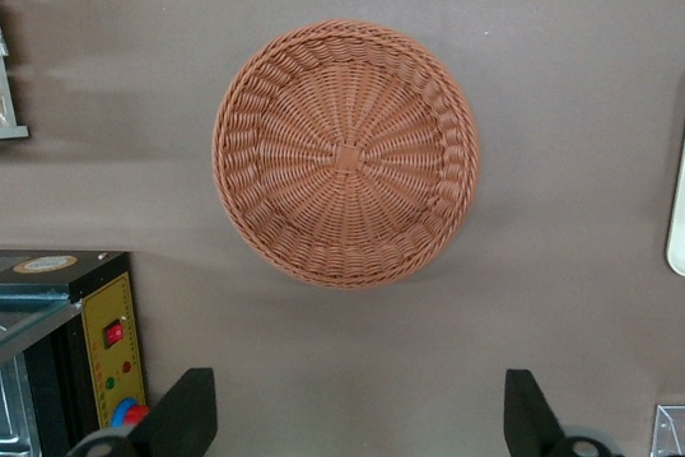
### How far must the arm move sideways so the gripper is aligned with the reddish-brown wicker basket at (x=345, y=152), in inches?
left 2 inches

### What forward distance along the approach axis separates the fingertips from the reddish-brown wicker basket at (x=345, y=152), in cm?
43 centimetres

